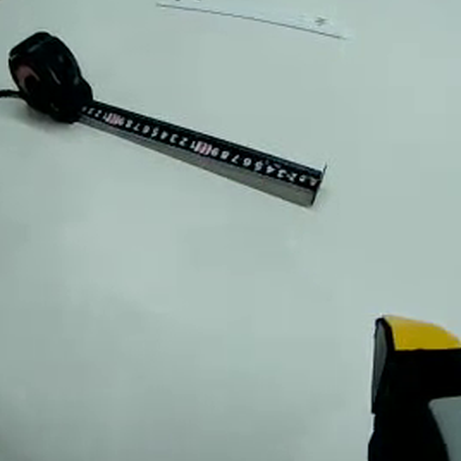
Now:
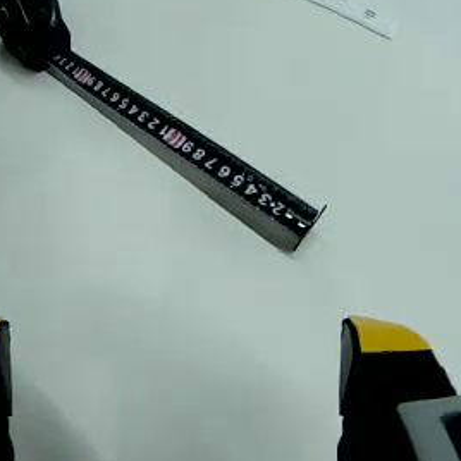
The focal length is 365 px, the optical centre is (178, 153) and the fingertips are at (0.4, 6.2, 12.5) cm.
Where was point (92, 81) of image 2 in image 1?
[122, 121]
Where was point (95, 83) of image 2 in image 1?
[125, 122]
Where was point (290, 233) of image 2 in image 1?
[306, 192]
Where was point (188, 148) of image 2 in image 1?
[215, 152]
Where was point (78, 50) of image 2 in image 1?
[99, 99]
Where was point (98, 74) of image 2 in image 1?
[127, 115]
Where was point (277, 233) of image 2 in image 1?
[295, 194]
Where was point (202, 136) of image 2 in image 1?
[223, 141]
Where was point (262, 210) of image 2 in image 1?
[282, 181]
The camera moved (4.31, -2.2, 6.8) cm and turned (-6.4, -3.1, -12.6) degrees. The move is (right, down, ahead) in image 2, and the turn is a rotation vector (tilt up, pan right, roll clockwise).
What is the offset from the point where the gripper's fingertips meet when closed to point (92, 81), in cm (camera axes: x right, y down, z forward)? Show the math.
Same point in image 1: (122, 121)
Lens distortion: small
With the camera's turn undone = (122, 121) rotated by (6.4, 3.1, 12.6) degrees = (154, 70)
Disparity in x = 154 - 92 = 62 px
Pixels from centre = 154 - 178 = -24 px
Depth = (focal length * move right - pixels from centre * move ahead) / disparity = (365 * 4.31 - (-24) * 6.8) / 62 = (1573.15 - (-163.2)) / 62 = 1736.35 / 62 = 28.0 cm
Right of the camera ~ -6.8 cm
Down from the camera ~ -5.7 cm
Offset = (right, down, depth) - fingertips = (-6.8, -5.7, 28.0) - (0.4, 6.2, 12.5) = (-7.2, -11.9, 15.5) cm
Would closing now pinch that exact spot? no
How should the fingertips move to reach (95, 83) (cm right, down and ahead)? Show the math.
Same point in image 1: (125, 122)
Lens distortion: small
With the camera's turn undone = (125, 122) rotated by (6.4, 3.1, 12.6) degrees = (157, 72)
Disparity in x = 157 - 95 = 62 px
Pixels from centre = 157 - 178 = -21 px
Depth = (focal length * move right - pixels from centre * move ahead) / disparity = (365 * 4.31 - (-21) * 6.8) / 62 = (1573.15 - (-142.8)) / 62 = 1715.95 / 62 = 27.7 cm
Right of the camera ~ -6.5 cm
Down from the camera ~ -5.5 cm
Offset = (right, down, depth) - fingertips = (-6.5, -5.5, 27.7) - (0.4, 6.2, 12.5) = (-6.9, -11.7, 15.2) cm
Would closing now pinch that exact spot? no
